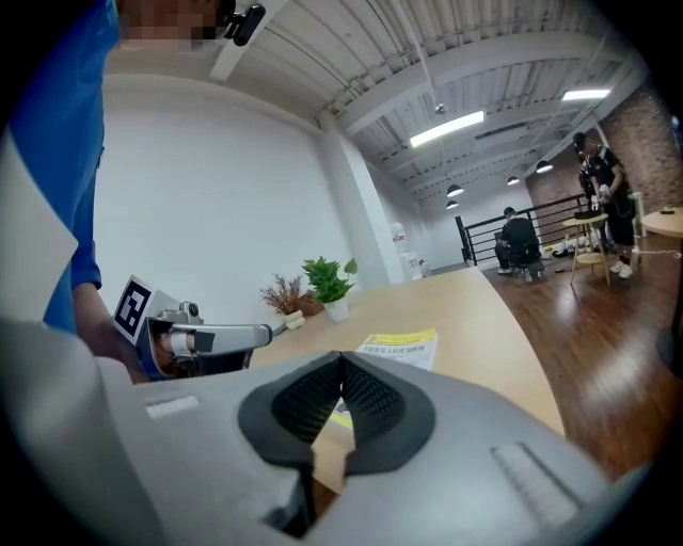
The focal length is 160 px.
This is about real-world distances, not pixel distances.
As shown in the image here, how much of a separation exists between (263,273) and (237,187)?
57.5 centimetres

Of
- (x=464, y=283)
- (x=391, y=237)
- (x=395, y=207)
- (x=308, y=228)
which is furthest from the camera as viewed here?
(x=395, y=207)

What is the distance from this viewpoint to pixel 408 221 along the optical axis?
3975 millimetres

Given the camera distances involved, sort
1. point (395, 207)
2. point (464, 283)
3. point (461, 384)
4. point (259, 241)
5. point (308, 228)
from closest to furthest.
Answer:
point (461, 384) → point (464, 283) → point (259, 241) → point (308, 228) → point (395, 207)

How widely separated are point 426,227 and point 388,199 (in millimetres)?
2491

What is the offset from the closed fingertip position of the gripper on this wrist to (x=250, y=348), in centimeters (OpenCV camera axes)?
(-9.0, 2.7, 3.7)

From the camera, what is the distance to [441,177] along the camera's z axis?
3956mm

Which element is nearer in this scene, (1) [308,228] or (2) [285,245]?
(2) [285,245]

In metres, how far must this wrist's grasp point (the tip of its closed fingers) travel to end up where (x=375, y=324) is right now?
0.461

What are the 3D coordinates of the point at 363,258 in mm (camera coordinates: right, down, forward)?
(215, -136, 1693)

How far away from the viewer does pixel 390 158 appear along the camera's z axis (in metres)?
3.056

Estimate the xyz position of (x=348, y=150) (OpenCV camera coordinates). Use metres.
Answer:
(0.062, -1.434, 1.639)

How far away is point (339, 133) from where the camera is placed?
5.242 ft

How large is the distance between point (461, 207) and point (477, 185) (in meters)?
0.877

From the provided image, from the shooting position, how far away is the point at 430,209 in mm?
4778

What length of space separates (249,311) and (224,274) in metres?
0.234

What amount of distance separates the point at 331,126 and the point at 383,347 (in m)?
2.302

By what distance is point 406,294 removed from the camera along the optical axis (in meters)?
0.736

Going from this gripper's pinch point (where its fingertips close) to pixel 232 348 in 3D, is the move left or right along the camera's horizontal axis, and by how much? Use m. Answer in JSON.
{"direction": "left", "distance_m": 0.105}

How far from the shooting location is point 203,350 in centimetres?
11.8

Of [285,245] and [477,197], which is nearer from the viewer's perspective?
[285,245]

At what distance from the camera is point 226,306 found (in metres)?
0.686

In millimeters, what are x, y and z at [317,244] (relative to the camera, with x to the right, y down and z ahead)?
(-211, -218, 1290)

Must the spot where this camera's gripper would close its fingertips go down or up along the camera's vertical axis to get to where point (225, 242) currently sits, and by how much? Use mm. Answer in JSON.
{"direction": "up", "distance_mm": 207}

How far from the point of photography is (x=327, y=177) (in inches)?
63.86

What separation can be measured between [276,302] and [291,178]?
3.446ft

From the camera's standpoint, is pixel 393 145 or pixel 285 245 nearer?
pixel 285 245
